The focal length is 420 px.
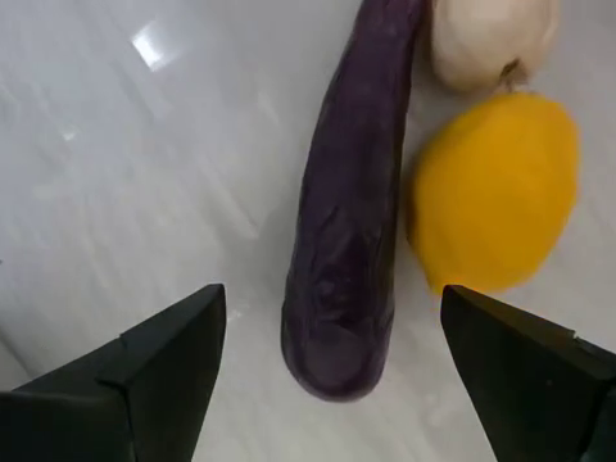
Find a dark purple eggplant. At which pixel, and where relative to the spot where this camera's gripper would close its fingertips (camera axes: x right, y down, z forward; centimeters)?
(344,244), offset (0.3, -1.6, 2.4)

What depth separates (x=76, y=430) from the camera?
0.152 ft

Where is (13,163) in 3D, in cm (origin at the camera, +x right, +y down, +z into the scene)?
(-12.9, -2.9, 17.8)

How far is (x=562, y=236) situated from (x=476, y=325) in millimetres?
98

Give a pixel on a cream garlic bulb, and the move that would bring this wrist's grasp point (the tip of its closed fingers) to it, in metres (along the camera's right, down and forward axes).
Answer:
[488,37], offset (0.047, -0.079, 0.018)

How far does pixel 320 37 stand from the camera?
6.61 inches

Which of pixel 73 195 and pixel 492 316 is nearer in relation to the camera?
pixel 492 316

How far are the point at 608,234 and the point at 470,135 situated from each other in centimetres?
8.4

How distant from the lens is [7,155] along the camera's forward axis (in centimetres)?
17.9

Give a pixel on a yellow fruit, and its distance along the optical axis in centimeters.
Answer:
[493, 193], 12.4 centimeters

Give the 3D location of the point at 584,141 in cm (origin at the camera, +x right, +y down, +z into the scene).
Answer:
(10.8, -3.5, 16.3)

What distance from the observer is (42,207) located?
7.03 inches

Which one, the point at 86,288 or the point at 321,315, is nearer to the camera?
the point at 321,315

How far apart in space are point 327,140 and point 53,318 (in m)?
0.14

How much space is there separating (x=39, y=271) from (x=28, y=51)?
9.5cm

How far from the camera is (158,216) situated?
0.17m

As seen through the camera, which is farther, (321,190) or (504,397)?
(321,190)

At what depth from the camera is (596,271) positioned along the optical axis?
16.5 cm

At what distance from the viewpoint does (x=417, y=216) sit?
0.454ft

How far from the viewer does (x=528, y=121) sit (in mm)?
126
